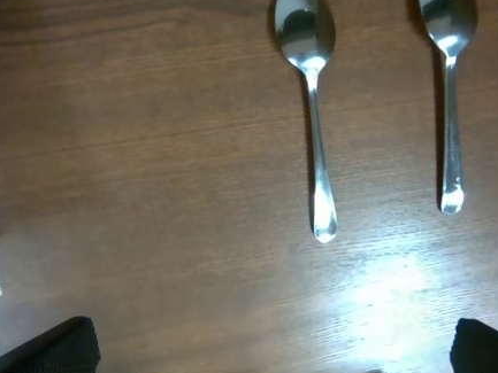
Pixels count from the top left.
- Would the spoon seen at column 303, row 17 remain out ahead of the end effector after it moves 0.1 m forward? (Y/N)
- Y.
- How far to the left or right of where the gripper is pointing is the spoon seen at column 303, row 17? Reply in plain English.
- The side-to-side move that centers the gripper on the spoon seen at column 303, row 17 is 0.021 m to the right.
- Given the wrist camera frame, should the end effector be moved up or down to point directly at the spoon seen at column 303, row 17? Reply in plain English.
- To aim directly at the spoon seen at column 303, row 17, the end effector must shift, in its own camera frame, up.
